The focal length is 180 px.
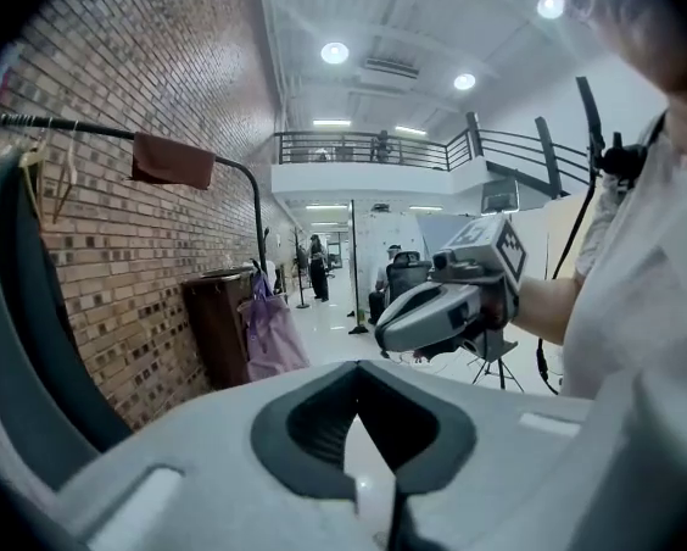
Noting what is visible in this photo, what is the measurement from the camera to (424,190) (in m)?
3.98

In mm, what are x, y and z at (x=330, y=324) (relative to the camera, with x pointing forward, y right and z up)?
(2964, -215, -812)

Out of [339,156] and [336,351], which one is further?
[339,156]

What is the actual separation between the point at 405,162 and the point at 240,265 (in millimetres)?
4404

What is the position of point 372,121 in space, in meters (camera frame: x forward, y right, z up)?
(5.007, 0.867, 5.165)

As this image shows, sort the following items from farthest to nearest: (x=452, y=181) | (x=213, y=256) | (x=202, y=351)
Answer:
(x=452, y=181) → (x=213, y=256) → (x=202, y=351)

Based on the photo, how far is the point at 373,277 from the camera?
3.17m

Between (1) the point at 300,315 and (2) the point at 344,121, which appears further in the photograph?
(2) the point at 344,121

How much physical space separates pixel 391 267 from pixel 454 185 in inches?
148.00

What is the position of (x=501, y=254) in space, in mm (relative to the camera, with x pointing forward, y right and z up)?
(143, 154, 21)

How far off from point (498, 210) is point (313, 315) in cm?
322.7

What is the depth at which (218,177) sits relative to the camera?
60.29 inches

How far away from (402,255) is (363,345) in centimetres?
122.9

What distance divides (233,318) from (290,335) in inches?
24.61

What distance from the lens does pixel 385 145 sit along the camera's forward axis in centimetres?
390.6

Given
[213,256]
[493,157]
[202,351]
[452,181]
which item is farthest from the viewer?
[452,181]

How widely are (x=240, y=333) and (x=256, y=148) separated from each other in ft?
9.63

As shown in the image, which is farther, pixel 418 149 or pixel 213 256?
pixel 418 149

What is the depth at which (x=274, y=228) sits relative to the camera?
3923 millimetres

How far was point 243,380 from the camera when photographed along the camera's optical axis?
3.854 ft

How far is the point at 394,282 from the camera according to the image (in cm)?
192.9

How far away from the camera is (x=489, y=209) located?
1086 mm

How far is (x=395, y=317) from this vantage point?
17.6cm
